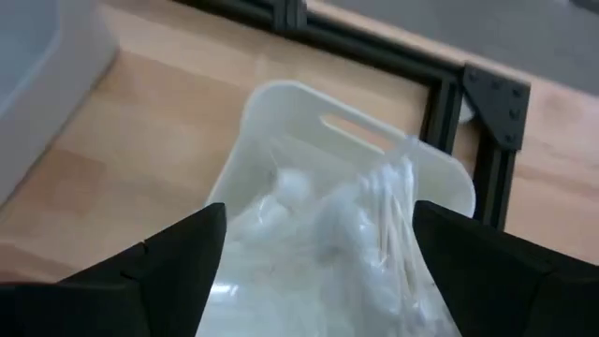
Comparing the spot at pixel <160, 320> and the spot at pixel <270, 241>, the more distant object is the spot at pixel <270, 241>.
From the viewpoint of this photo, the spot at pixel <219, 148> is 9 in away.
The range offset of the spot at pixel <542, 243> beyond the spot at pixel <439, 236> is 7 in.
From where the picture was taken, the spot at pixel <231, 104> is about 10 in away.
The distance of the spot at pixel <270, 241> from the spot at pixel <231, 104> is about 5 in.
